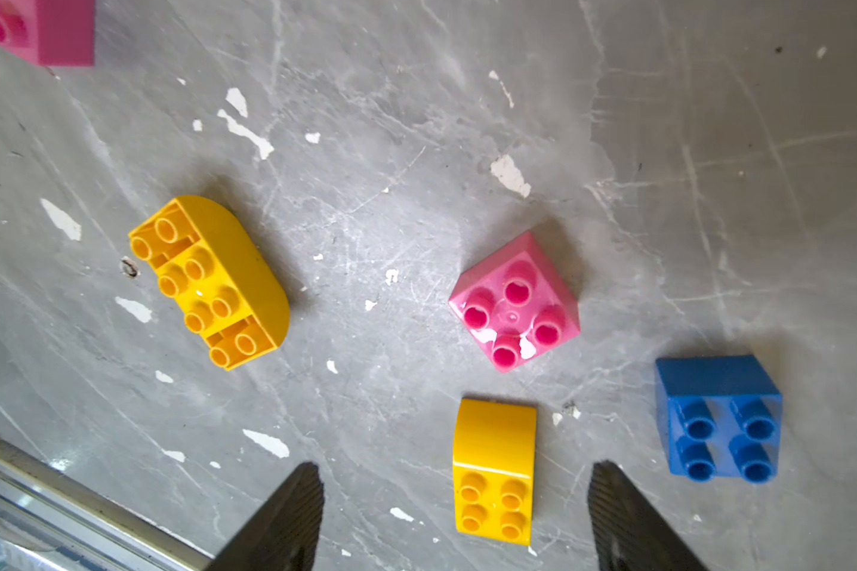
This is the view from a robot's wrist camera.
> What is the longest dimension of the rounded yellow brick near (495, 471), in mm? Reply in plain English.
55 mm or so.
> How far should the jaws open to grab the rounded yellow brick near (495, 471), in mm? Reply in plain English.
It's about 32 mm across.
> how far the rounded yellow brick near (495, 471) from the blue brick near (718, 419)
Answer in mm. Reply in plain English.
About 79 mm.
